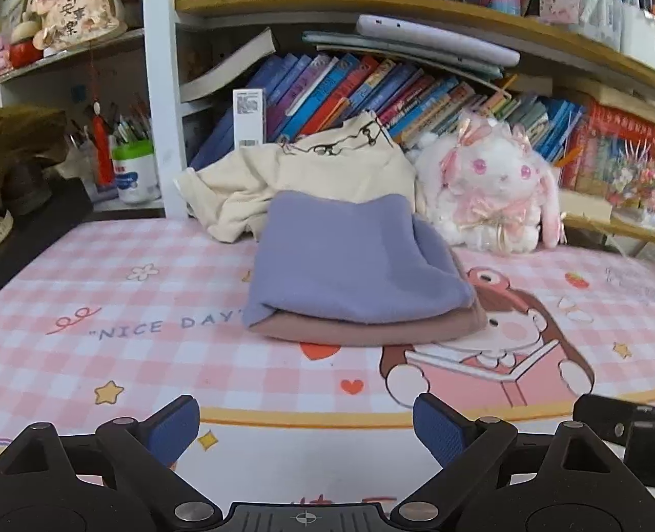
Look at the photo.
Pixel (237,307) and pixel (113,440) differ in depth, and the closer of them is pixel (113,440).
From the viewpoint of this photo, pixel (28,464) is 0.06m away.
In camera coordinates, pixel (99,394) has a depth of 0.25m.
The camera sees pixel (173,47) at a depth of 0.43m.
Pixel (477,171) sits 0.43m from the camera.
